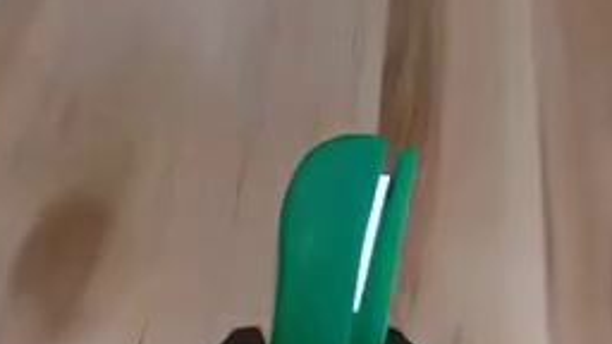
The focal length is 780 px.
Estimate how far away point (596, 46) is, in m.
0.227
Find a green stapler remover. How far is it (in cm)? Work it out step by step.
Location: (333, 275)
Edge pixels: (277, 272), (392, 292)
Size in the image = √((392 − 277)² + (292 − 272)²) = 117 px
Actual size ≈ 1.5 cm
Depth = focal length × actual size / size in the image = 780 × 1.5 / 117 = 10.0 cm
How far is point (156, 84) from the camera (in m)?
0.188
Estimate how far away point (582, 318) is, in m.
0.181
